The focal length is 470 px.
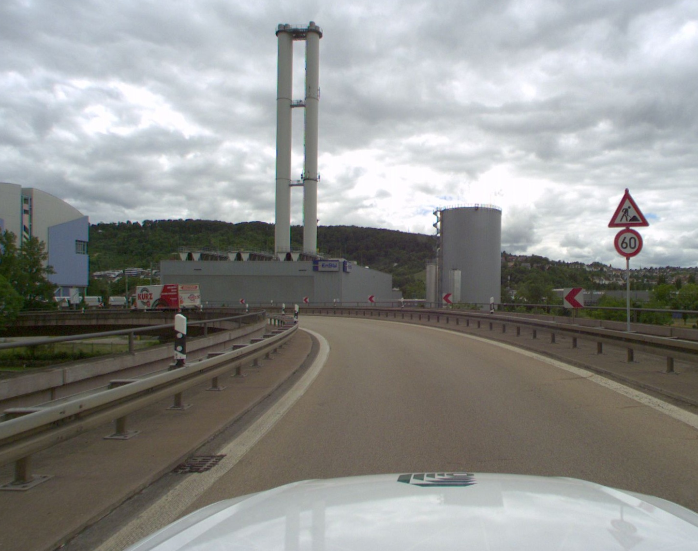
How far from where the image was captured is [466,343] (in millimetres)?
14073

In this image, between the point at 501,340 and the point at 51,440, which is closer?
the point at 51,440

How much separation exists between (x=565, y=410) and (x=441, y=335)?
39.7ft

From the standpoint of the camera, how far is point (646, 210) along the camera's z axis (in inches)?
315

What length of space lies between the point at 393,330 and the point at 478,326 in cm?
391

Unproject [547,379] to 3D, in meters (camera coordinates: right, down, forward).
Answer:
(3.50, 1.80, 7.71)

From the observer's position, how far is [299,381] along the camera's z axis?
924 centimetres

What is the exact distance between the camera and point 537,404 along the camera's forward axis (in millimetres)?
6021

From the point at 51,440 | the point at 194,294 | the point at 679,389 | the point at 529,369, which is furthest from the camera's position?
the point at 194,294

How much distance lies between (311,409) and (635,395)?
4662mm

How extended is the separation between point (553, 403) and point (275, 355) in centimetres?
834

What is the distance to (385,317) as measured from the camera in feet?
105

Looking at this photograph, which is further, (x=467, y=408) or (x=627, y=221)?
(x=627, y=221)

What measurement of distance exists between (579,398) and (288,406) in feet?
13.9

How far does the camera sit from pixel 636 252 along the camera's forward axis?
8755 mm

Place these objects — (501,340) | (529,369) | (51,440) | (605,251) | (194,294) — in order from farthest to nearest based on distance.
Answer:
(194,294), (501,340), (605,251), (529,369), (51,440)

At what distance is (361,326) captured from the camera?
83.4ft

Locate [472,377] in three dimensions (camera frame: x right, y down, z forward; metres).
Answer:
(2.32, 1.88, 8.41)

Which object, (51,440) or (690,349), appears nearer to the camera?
(51,440)

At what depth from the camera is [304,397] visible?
7.64m

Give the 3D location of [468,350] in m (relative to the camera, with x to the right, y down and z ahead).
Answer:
(3.35, 2.05, 12.59)

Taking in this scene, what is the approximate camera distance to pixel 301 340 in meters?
18.0

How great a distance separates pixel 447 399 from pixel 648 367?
4136 mm
